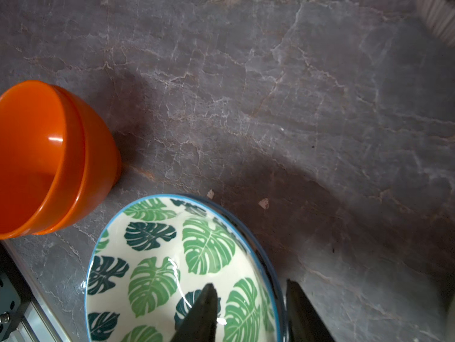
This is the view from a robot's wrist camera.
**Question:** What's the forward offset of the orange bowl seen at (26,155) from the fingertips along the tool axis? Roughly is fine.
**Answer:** 0.11 meters

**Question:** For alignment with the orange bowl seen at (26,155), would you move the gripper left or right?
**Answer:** left

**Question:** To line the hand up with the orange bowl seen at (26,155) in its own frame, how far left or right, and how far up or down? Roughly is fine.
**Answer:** left by 0.20 meters and up by 0.02 meters

